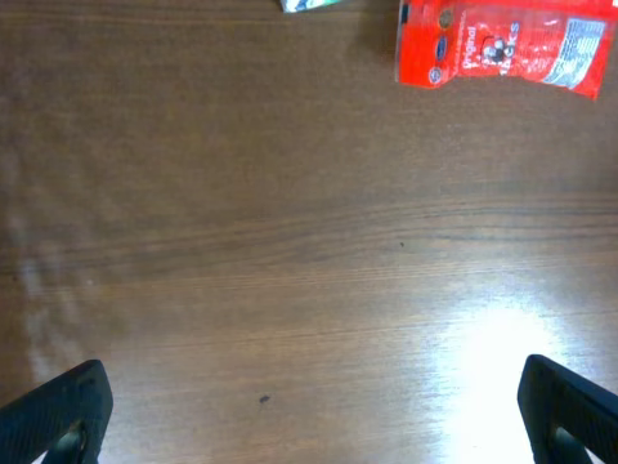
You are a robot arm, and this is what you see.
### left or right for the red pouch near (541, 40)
From what I can see, right.

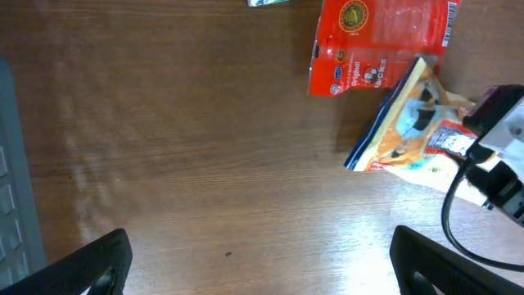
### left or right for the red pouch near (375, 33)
From what I can see, right.

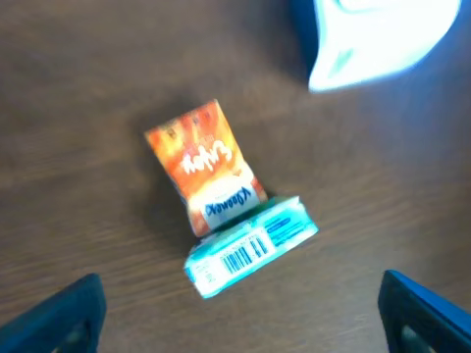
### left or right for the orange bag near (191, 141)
From what I can see, left.

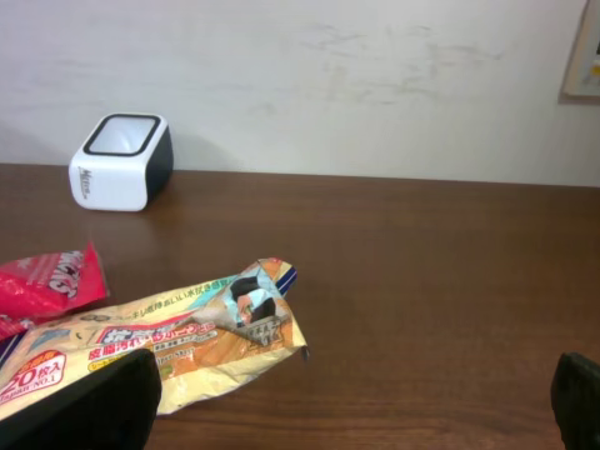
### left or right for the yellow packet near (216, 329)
From what I can see, left.

